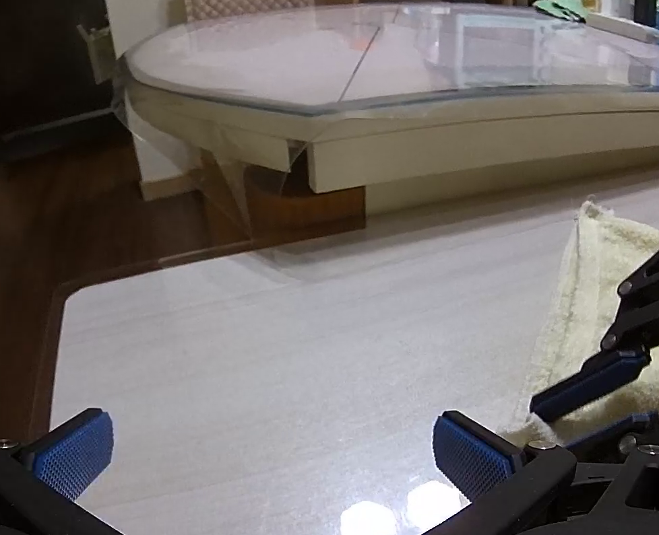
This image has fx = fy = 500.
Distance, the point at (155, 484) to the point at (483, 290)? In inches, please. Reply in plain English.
Approximately 9.1 inches.
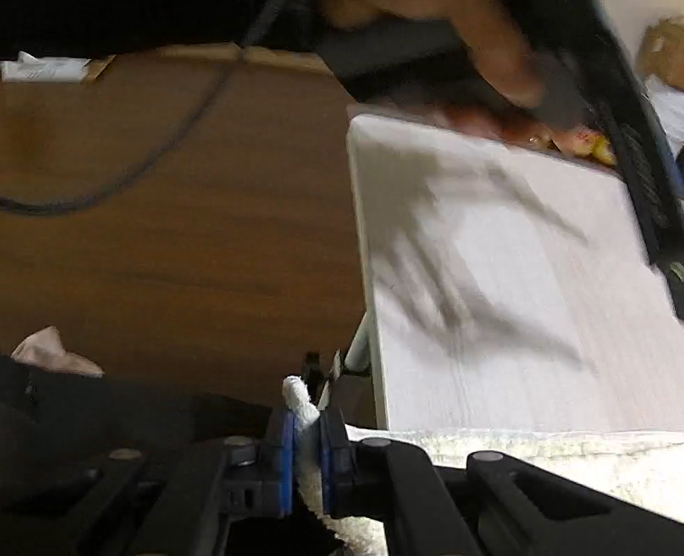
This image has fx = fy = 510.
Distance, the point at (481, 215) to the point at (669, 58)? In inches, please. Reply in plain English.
Approximately 80.0 inches.
